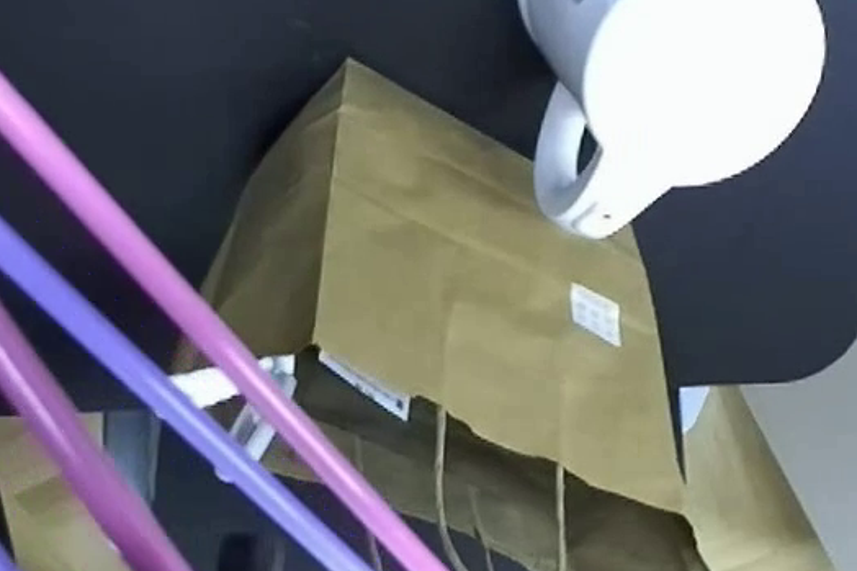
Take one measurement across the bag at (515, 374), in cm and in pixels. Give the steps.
Real size ≈ 35.9 cm
Opposite edges: (283, 136), (706, 569)
Size in the image = √((706 − 283)² + (569 − 136)²) = 605 px
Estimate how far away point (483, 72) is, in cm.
78.1
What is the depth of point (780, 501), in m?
2.070
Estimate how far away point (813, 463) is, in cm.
158.6
